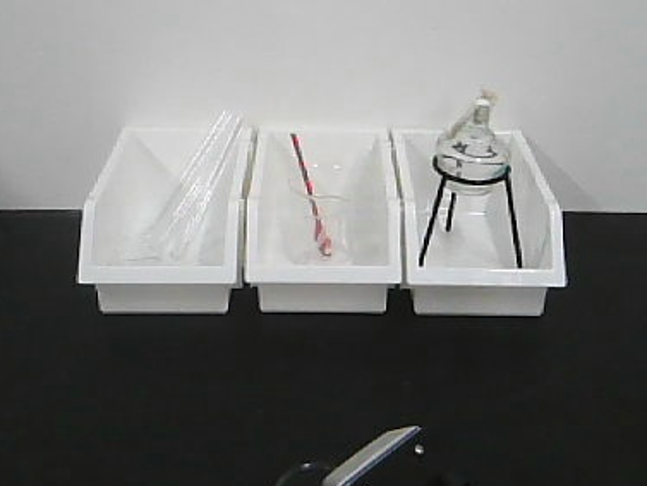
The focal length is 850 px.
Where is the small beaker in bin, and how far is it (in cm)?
(304, 246), 96.7 cm
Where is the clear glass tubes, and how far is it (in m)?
(199, 191), 0.996 m
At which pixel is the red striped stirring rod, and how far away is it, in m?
(325, 243), 0.959 m
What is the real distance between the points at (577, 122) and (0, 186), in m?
0.708
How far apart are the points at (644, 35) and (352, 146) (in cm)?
35.9
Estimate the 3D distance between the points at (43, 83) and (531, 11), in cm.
56.6
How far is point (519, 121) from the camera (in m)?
0.999
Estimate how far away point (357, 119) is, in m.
1.008
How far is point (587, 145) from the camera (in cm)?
102.0
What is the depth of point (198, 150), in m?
0.999
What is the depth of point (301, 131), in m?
1.005
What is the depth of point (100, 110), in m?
1.001
